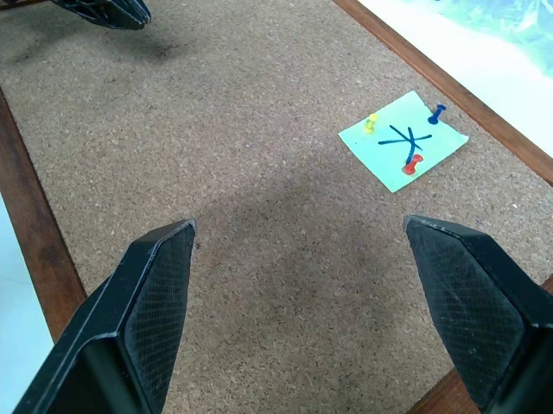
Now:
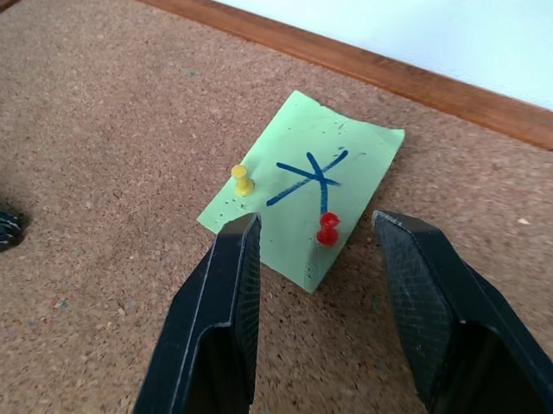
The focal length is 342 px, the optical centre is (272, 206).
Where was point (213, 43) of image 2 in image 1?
[366, 40]
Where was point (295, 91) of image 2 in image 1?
[413, 91]
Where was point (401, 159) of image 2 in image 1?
[460, 151]
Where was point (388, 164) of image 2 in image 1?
[453, 150]
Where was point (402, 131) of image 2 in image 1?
[467, 137]
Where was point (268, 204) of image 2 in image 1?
[379, 143]
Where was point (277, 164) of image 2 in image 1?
[390, 125]
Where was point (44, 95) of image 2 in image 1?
[249, 27]
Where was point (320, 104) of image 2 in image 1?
[424, 104]
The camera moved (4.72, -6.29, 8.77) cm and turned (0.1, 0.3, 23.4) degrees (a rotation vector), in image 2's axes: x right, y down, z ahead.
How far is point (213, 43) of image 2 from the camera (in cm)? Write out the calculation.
In image 1: (366, 40)
Lens distortion: small
With the camera's turn undone = (366, 40) rotated by (-0.1, -0.3, -23.4) degrees = (291, 18)
Shift in x = 291 − 213 = 78 px
Pixels from centre = 291 − 272 = 19 px
Depth = (focal length × move right − pixels from centre × move ahead) / shift = (342 × 4.72 − 19 × 8.77) / 78 = (1614.24 − 166.63) / 78 = 1447.61 / 78 = 18.6 cm
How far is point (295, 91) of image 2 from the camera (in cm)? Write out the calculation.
In image 1: (413, 91)
Lens distortion: small
With the camera's turn undone = (413, 91) rotated by (-0.1, -0.3, -23.4) degrees = (354, 46)
Shift in x = 354 − 295 = 59 px
Pixels from centre = 354 − 272 = 82 px
Depth = (focal length × move right − pixels from centre × move ahead) / shift = (342 × 4.72 − 82 × 8.77) / 59 = (1614.24 − 719.14) / 59 = 895.1 / 59 = 15.2 cm
